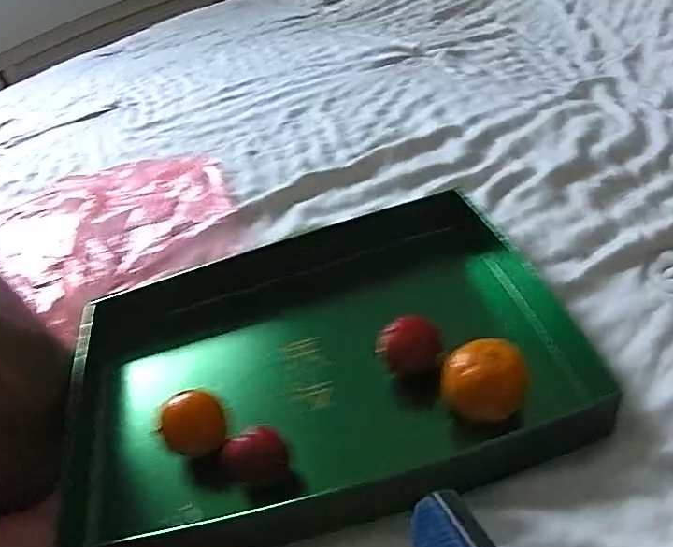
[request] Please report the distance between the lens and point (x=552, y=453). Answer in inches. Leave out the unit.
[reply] 10.5
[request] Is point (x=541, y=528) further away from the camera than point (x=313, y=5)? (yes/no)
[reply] No
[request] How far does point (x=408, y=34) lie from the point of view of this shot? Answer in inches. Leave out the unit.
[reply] 33.7
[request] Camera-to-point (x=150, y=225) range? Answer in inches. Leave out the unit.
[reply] 20.3
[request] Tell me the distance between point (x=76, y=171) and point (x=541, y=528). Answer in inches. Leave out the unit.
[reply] 26.7
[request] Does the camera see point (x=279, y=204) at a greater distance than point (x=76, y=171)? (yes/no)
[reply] No
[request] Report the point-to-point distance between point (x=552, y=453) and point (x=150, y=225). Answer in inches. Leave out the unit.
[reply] 15.7
